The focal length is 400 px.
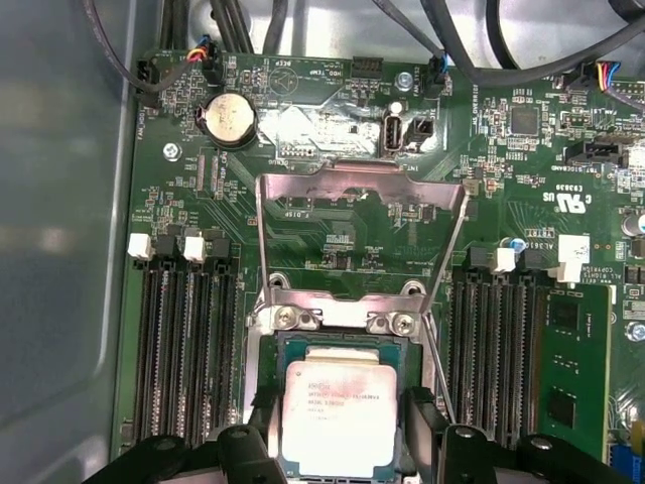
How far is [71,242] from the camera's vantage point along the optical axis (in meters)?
0.131

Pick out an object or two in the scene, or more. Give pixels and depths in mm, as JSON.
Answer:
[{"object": "coin battery", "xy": [227, 120], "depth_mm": 160}, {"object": "cpu cover", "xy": [363, 180], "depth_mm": 164}, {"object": "thin metal locking lever", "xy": [442, 381], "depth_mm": 159}]

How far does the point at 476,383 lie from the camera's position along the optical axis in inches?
6.26

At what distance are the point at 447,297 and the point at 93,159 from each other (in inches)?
5.66

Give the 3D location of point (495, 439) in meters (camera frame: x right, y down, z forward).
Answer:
(0.069, 0.076, 0.157)

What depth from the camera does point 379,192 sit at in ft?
0.536

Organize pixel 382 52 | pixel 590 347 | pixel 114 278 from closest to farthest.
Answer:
pixel 590 347
pixel 114 278
pixel 382 52

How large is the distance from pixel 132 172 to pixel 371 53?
117mm

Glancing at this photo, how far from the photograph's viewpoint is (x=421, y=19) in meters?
0.183

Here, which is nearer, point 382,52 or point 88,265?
point 88,265

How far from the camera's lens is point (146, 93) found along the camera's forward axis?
15.9 centimetres

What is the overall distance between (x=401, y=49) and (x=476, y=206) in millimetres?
80

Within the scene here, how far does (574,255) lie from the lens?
0.164 meters

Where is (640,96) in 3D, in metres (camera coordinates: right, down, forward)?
(0.136, -0.064, 0.168)

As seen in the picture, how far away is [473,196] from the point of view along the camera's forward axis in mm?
165

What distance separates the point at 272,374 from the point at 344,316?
0.122ft

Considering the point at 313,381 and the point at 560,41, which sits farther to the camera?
the point at 560,41

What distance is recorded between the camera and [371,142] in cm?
16.6
